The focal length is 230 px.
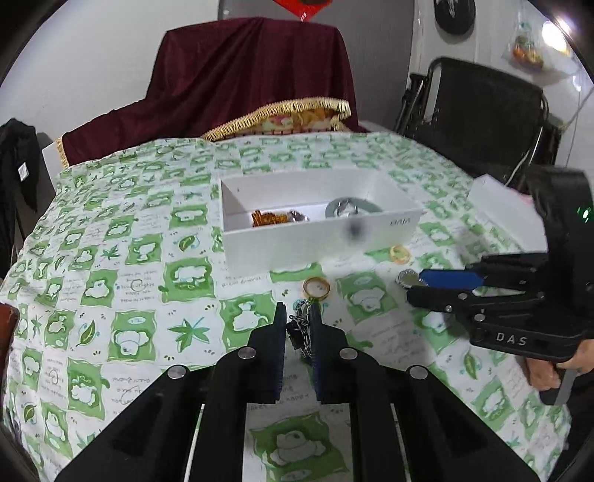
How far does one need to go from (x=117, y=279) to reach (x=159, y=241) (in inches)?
2.36

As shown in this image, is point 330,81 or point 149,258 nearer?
point 149,258

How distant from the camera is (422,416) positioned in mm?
43

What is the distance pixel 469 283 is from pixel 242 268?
0.188 meters

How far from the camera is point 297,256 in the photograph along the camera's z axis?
18.6 centimetres

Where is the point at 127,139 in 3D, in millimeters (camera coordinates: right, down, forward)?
(-354, -235, 332)

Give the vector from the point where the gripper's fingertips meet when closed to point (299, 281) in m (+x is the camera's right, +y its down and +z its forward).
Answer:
(0.002, -0.011, 0.052)

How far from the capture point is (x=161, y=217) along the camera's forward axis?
0.751 feet

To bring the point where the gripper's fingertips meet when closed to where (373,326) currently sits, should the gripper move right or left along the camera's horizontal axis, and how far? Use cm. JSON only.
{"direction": "right", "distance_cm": 5.6}

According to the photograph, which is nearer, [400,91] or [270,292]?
[270,292]

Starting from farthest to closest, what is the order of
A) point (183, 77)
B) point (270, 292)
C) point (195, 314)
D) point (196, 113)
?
point (196, 113), point (183, 77), point (270, 292), point (195, 314)

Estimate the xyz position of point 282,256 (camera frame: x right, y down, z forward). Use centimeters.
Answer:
(-1.2, 0.3, 18.1)

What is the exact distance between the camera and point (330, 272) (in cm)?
19.1

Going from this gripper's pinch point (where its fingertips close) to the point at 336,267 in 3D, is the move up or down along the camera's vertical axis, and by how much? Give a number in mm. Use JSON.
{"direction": "up", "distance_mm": 21}

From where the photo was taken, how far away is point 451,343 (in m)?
0.140

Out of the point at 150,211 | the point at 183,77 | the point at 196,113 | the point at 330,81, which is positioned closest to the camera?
the point at 150,211

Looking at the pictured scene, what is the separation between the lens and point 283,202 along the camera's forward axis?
10.02 inches

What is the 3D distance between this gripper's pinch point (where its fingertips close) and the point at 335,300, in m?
0.050

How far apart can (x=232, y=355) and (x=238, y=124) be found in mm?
493

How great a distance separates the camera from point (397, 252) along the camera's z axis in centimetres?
21.5

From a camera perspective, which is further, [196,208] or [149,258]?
[196,208]

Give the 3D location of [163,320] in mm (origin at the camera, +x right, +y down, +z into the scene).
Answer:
(-99, 51, 143)

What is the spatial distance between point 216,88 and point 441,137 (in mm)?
730

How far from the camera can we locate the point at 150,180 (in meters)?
0.306

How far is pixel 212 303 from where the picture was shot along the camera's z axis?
6.29 inches

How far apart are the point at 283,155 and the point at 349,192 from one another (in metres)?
0.167

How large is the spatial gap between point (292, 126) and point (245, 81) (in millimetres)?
167
